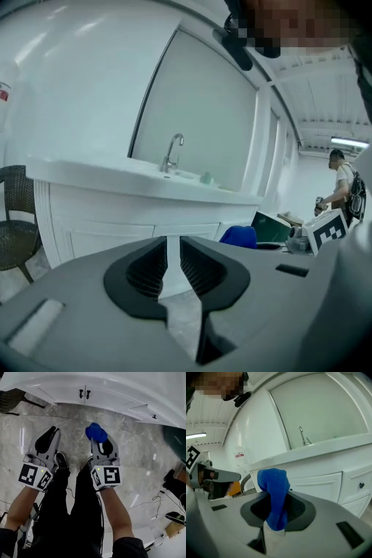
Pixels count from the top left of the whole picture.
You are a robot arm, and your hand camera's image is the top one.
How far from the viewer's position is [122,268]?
5.0cm

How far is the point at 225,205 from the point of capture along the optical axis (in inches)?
18.17

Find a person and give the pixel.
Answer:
[342,182]

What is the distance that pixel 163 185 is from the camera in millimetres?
267

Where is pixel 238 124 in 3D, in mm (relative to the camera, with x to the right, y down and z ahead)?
(723, -821, 1308)

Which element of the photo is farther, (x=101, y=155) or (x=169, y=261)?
(x=101, y=155)

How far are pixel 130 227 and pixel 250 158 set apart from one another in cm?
178.9

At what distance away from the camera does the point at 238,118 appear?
127.8 centimetres

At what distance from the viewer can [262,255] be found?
0.213 feet

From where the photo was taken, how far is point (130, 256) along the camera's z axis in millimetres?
64

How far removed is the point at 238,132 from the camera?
4.375 ft

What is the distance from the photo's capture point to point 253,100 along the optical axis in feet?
4.54

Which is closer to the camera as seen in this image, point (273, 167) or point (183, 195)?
point (183, 195)

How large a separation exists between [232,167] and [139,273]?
153.2cm

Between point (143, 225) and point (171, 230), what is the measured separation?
10.3 centimetres

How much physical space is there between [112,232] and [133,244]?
0.807ft

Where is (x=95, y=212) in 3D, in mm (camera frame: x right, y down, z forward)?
(-225, 69, 220)
